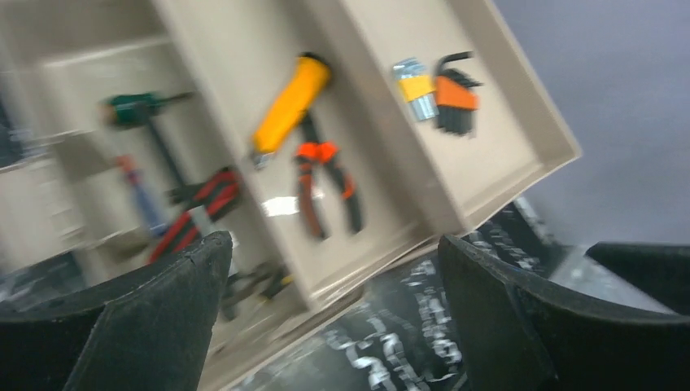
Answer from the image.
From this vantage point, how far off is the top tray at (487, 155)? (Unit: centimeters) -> In this image, the depth of the top tray at (487, 155) is roughly 36.0 centimetres.
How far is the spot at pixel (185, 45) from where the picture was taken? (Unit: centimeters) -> The spot at pixel (185, 45) has a depth from the camera of 32.5 centimetres.
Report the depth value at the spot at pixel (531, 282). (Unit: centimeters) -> The camera is separated from the spot at pixel (531, 282) by 9.2 centimetres.
